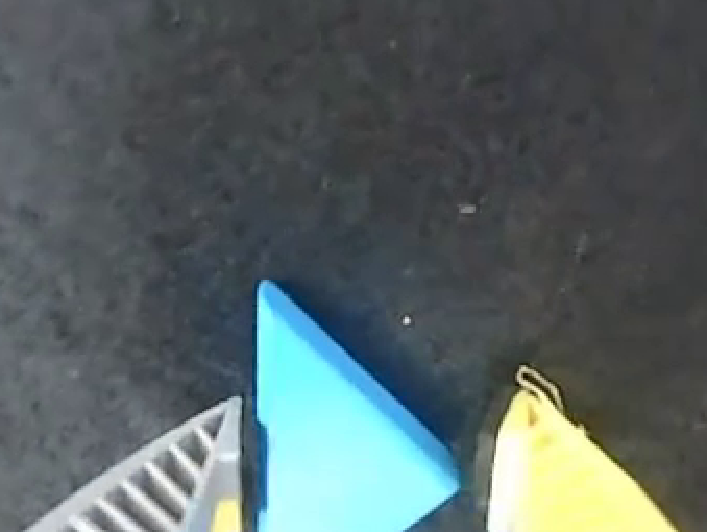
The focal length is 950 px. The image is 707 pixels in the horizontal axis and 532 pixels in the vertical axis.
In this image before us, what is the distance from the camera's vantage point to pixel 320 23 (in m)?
0.095

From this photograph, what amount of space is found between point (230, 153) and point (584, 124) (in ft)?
0.121

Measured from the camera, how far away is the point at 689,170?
102 millimetres

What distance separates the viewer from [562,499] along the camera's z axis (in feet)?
0.334

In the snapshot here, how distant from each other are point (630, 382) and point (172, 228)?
0.182 ft

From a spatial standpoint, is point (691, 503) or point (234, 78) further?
point (691, 503)

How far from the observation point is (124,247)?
0.104m

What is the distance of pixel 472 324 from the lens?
109 millimetres

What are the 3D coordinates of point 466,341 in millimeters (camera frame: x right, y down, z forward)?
(13, 9, 109)

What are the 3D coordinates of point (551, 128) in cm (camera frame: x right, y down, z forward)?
(2.0, -1.4, 10.0)

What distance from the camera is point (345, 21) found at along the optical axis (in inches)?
3.73

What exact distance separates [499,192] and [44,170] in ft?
0.160

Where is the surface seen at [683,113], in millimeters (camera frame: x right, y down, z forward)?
(33, -15, 99)

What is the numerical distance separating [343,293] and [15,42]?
0.043m

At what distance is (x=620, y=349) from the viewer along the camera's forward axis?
0.110 metres

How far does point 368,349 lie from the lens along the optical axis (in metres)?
0.109

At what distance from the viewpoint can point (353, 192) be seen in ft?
0.334

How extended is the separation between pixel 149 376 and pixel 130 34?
4.0 centimetres
